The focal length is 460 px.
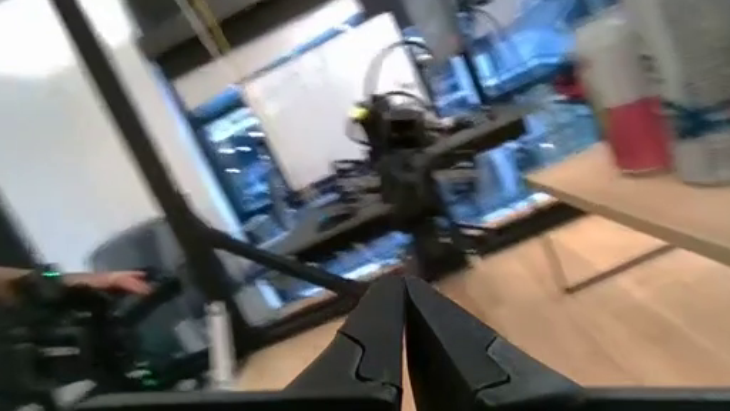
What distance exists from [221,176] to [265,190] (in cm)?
41.4

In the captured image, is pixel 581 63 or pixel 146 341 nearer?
pixel 581 63

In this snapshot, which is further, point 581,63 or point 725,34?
point 581,63

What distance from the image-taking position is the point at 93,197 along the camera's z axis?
284.5 centimetres

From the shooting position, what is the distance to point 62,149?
2.764 metres

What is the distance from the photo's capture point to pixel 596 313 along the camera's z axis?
46.9 cm

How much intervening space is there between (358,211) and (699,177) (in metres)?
0.974

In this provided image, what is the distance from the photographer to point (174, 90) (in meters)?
3.857

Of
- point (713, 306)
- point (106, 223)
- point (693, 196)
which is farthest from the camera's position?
point (106, 223)

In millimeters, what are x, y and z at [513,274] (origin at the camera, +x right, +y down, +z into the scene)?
(208, 97, 642)

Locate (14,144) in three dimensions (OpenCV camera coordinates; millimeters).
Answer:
(-1880, -325, 2479)

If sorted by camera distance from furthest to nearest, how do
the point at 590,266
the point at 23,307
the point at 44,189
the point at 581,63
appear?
the point at 44,189, the point at 23,307, the point at 590,266, the point at 581,63

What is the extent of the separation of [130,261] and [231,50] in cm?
265.7

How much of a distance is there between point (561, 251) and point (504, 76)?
10.223ft

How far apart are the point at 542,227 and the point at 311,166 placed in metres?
3.062

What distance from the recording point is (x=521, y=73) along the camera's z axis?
3450 mm

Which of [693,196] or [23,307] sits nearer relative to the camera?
[693,196]

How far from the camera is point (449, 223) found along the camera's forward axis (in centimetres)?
77.5

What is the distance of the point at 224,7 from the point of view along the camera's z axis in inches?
141.59

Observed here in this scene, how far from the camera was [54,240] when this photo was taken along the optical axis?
247.3 cm

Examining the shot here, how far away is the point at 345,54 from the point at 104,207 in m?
1.987

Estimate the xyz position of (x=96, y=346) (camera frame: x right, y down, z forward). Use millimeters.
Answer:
(-472, 247, 805)

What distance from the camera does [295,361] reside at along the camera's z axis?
69.1 cm
